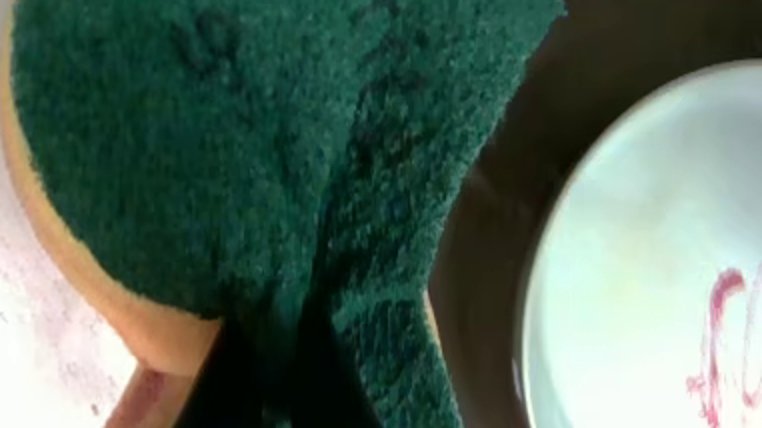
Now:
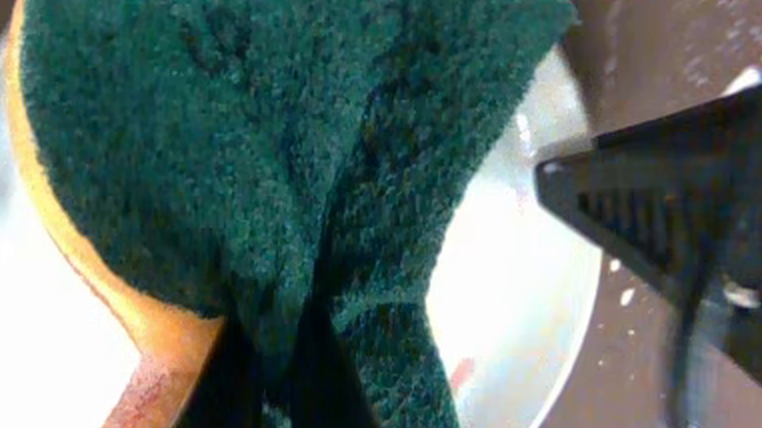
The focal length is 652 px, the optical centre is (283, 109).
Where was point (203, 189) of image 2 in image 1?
moved
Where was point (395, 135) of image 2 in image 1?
moved
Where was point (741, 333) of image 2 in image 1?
moved
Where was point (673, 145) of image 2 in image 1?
moved
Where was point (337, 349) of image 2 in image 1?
on the gripper
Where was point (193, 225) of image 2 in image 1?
moved
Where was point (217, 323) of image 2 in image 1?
on the gripper
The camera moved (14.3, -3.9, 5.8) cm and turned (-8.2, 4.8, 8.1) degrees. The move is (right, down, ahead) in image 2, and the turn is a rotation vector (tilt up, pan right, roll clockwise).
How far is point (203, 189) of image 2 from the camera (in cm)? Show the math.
In image 1: it moved, so can't triangulate
Estimated depth ≈ 8.9 cm
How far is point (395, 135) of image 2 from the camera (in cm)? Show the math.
In image 1: it moved, so can't triangulate
Estimated depth ≈ 9.6 cm
